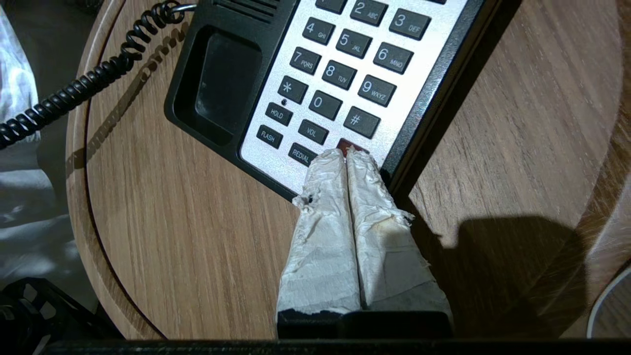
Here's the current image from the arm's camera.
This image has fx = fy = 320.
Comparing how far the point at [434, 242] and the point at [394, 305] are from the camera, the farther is the point at [434, 242].
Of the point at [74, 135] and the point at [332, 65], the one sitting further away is the point at [74, 135].
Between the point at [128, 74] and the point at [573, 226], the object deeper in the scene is the point at [128, 74].
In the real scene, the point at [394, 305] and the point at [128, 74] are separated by 29 cm, point to point.
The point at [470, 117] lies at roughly 16 cm from the camera.
